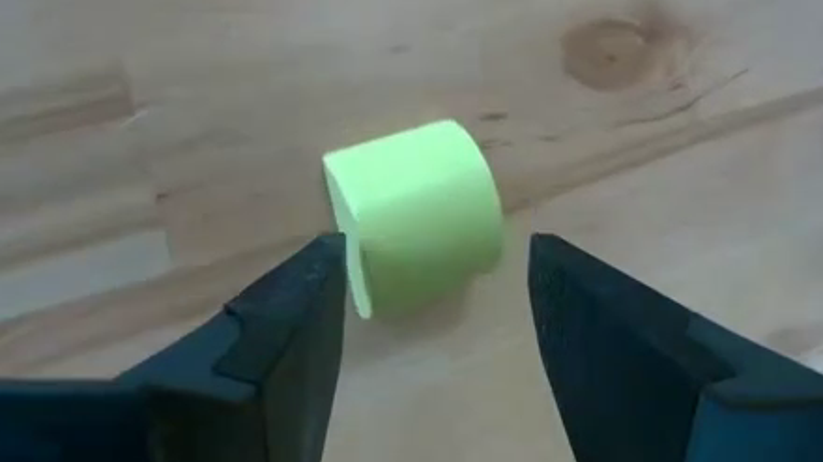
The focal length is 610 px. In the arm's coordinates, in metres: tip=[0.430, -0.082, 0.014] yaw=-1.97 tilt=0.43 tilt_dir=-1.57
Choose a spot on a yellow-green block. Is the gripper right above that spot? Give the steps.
Yellow-green block: pixel (416, 202)
Going straight down, the gripper lands at: (438, 257)
Gap right in the picture ≈ -0.005 m
Gap up in the picture ≈ 0.011 m
Picture right, in the arm's axes = (cos(yaw), sin(yaw)) = (cos(-1.97), sin(-1.97)) = (-0.389, -0.921)
Picture up, in the arm's axes = (-sin(yaw), cos(yaw)) = (0.921, -0.389)
Move = gap right × picture right + gap up × picture up = -0.005 × (-0.389, -0.921) + 0.011 × (0.921, -0.389) = (0.012, 0.000) m
Goal = tip + move = (0.430, -0.082) + (0.012, 0.000) = (0.442, -0.082) m
Distance to move = √(0.012² + 0.000²) = 0.012 m
Lined up (within 0.02 m)? 0.012 < 0.02, so yes
